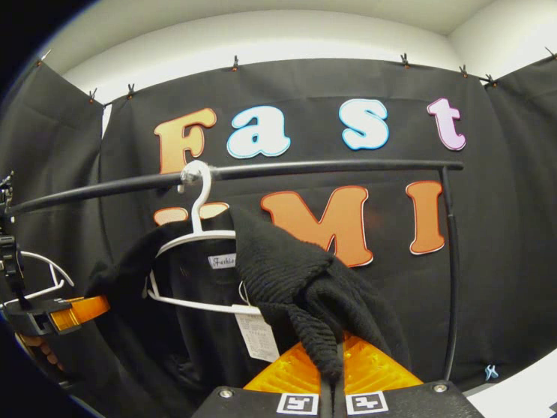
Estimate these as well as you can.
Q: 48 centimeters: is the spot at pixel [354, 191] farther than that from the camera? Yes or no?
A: yes
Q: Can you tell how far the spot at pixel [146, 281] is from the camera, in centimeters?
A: 31.1 centimeters
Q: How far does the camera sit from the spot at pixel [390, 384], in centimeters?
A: 6.4 centimeters
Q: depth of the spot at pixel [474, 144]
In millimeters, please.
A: 813 millimeters
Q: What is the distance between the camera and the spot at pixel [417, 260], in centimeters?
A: 81.6 centimeters
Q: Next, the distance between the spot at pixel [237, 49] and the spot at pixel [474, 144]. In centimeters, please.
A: 130.5 centimeters
